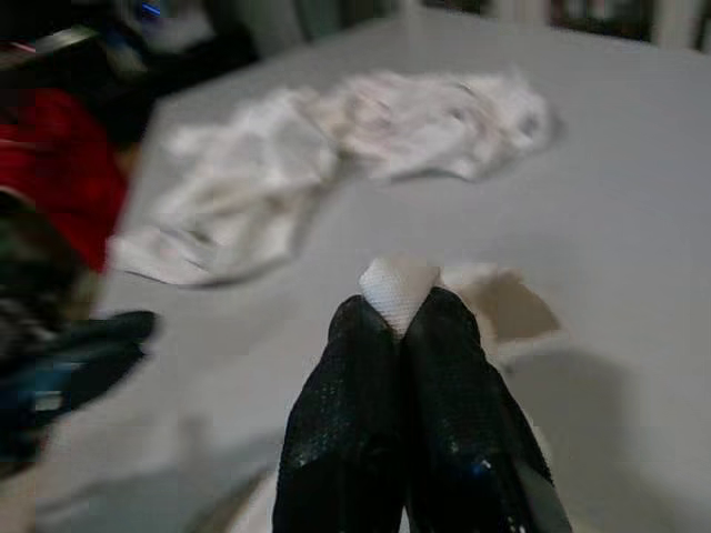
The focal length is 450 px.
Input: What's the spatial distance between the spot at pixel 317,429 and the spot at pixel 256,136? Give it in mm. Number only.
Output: 459
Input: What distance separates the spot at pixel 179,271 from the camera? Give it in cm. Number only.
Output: 44.2
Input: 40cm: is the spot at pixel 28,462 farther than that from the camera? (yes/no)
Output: no
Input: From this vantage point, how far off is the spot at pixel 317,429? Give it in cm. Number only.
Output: 6.1
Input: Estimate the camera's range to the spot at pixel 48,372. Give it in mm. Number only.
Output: 198
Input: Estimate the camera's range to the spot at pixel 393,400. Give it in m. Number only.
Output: 0.064
